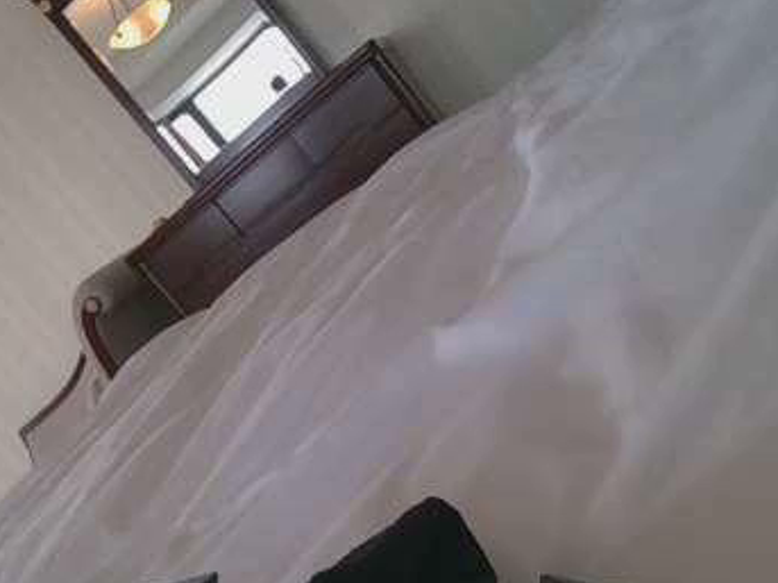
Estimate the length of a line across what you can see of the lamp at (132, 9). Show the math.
Real size ≈ 22.5 cm
Endpoints: (112, 9), (171, 9)
Size in pixels = 171 − 112 = 59 px
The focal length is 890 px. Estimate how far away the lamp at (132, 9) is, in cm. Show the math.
Depth = focal length × real size ÷ size in pixels = 890 × 22.5 ÷ 59 = 339.4 cm
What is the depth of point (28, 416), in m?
4.019
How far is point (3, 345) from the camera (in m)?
3.908
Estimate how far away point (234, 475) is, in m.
0.468
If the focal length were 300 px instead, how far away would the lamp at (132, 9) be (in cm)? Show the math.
Depth = focal length × real size ÷ size in pixels = 300 × 22.5 ÷ 59 = 114.4 cm
